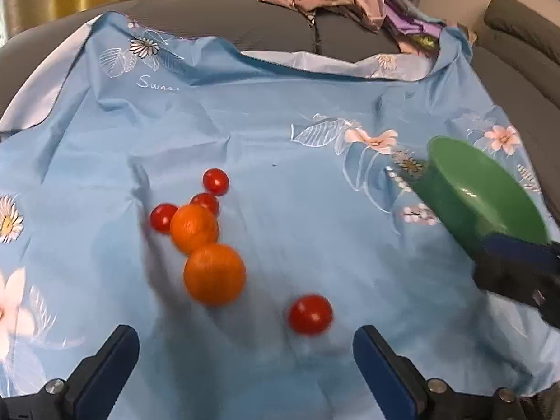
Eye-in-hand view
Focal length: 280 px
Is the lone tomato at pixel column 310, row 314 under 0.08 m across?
yes
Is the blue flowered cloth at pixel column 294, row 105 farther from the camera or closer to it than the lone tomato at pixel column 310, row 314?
farther
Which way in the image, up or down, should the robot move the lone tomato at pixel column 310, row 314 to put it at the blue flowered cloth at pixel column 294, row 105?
up
